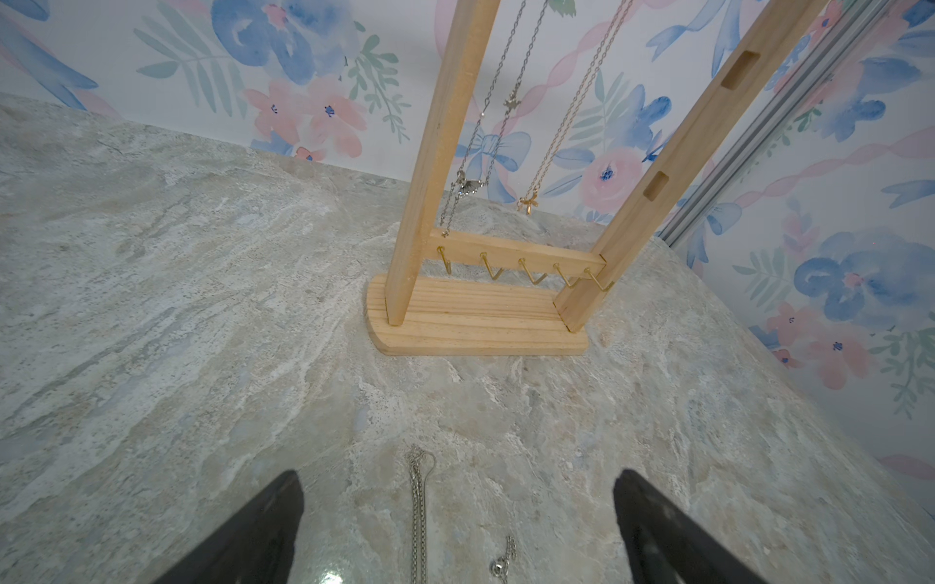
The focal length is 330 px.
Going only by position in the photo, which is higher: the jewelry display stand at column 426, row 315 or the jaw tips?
The jewelry display stand at column 426, row 315.
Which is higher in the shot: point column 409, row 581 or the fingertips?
The fingertips.
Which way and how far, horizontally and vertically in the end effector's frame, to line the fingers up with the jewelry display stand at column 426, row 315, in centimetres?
3.3 centimetres to the left / 6.9 centimetres down.
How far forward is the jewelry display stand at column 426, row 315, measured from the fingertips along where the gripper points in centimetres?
21.1 centimetres.
